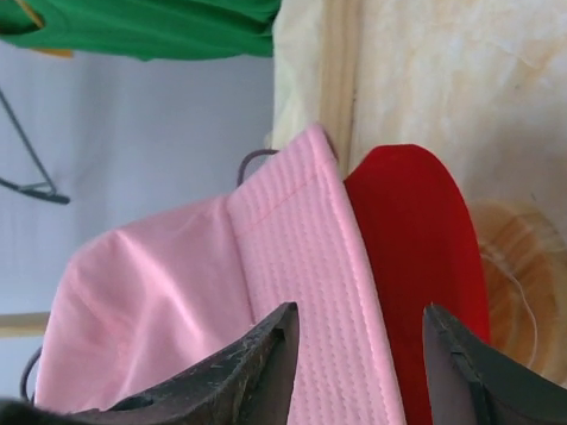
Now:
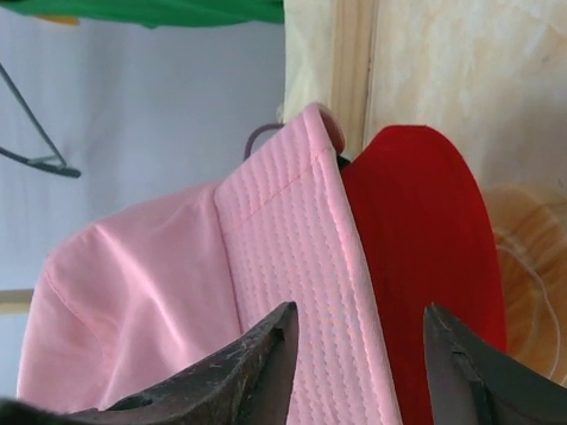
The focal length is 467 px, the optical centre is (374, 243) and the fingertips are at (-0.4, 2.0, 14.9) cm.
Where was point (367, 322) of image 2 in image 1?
[369, 306]
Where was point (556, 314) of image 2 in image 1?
[534, 313]
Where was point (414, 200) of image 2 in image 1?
[404, 206]
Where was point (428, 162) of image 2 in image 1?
[415, 174]
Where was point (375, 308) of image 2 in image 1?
[375, 294]
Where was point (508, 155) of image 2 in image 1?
[486, 174]
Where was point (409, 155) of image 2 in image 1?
[399, 168]
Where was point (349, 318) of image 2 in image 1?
[353, 304]
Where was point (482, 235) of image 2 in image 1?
[467, 242]
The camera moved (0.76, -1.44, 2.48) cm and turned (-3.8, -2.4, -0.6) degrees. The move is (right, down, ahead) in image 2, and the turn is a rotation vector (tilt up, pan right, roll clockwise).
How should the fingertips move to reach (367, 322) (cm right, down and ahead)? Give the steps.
In image 1: (369, 306)
Lens distortion: small
Corrected for the turn = (369, 306) rotated by (3.8, 2.4, 0.6) degrees = (388, 275)
Parallax in y = 275 − 322 = -47 px
Pixels from centre = 275 − 243 = 32 px
Depth = (focal length × move down − pixels from centre × move ahead) ÷ parallax = (467 × (-1.44) − 32 × 2.48) ÷ (-47) = (-672.48 − 79.36) ÷ (-47) = -751.84 ÷ (-47) = 16.0 cm
Right of the camera = (x − centre x) × depth ÷ focal length = (367 − 374) × 16.0 ÷ 467 = -0.2 cm
Down from the camera = (y − centre y) × depth ÷ focal length = (322 − 243) × 16.0 ÷ 467 = 2.7 cm
From the fingertips = (right, down, depth) − fingertips = (-0.2, 2.7, 16.0) − (-0.4, 2.0, 14.9) = (0.2, 0.7, 1.1) cm
Would the fingertips close on that exact spot? maybe
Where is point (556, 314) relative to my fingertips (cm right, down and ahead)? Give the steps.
In image 1: (534, 313)
Lens distortion: small
Corrected for the turn = (534, 313) rotated by (3.8, 2.4, 0.6) degrees = (554, 284)
Parallax in y = 284 − 314 = -30 px
Pixels from centre = 284 − 243 = 41 px
Depth = (focal length × move down − pixels from centre × move ahead) ÷ parallax = (467 × (-1.44) − 41 × 2.48) ÷ (-30) = (-672.48 − 101.68) ÷ (-30) = -774.16 ÷ (-30) = 25.8 cm
Right of the camera ≈ 10.2 cm
Down from the camera ≈ 4.0 cm
From the fingertips = (right, down, depth) − fingertips = (10.2, 4.0, 25.8) − (-0.4, 2.0, 14.9) = (10.6, 2.0, 10.9) cm
Would the fingertips close on that exact spot? no
